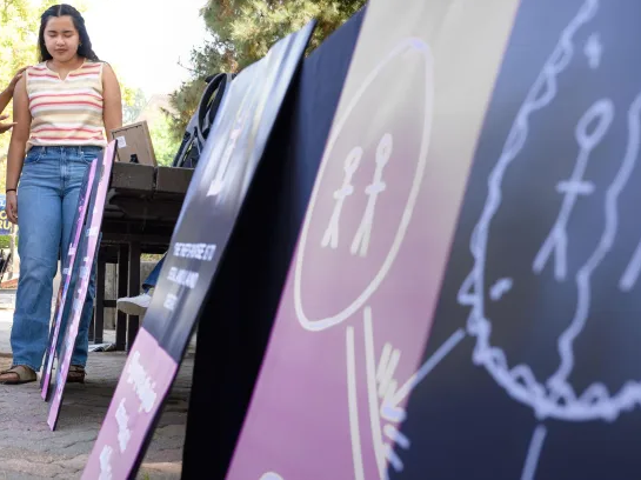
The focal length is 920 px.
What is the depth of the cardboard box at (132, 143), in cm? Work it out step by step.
Edge pixels: (142, 120), (142, 164)
True size ≈ 21.0 cm
Size in pixels = 164 - 120 = 44 px
Depth = focal length × true size / size in pixels = 920 × 21.0 / 44 = 439.1 cm
